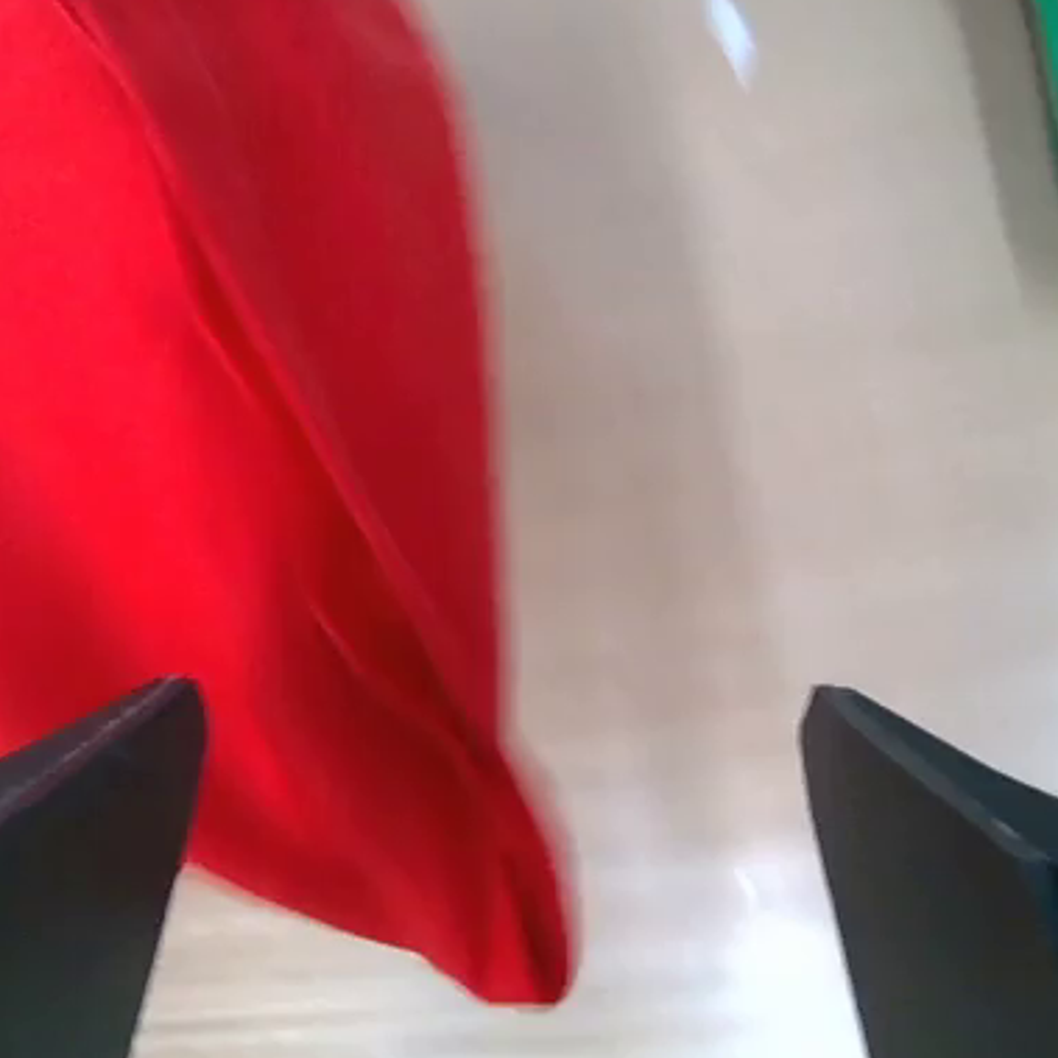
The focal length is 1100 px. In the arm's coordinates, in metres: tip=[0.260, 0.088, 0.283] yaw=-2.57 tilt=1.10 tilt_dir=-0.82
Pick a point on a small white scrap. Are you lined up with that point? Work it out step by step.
Small white scrap: at (724, 18)
Going straight down, the gripper lands at: (744, 767)
Gap right in the image ≈ 0.003 m
Gap up in the image ≈ 0.310 m
Image right, in the arm's axes = (cos(yaw), sin(yaw)) = (cos(-2.57), sin(-2.57)) = (-0.841, -0.541)
Image up, in the arm's axes = (-sin(yaw), cos(yaw)) = (0.541, -0.841)
Move = gap right × image right + gap up × image up = 0.003 × (-0.841, -0.541) + 0.310 × (0.541, -0.841) = (0.165, -0.262) m
Goal = tip + move = (0.260, 0.088) + (0.165, -0.262) = (0.425, -0.174) m
Length of the move = √(0.165² + (-0.262)²) = 0.310 m
Lined up (within 0.02 m)? 0.310 ≥ 0.02, so no
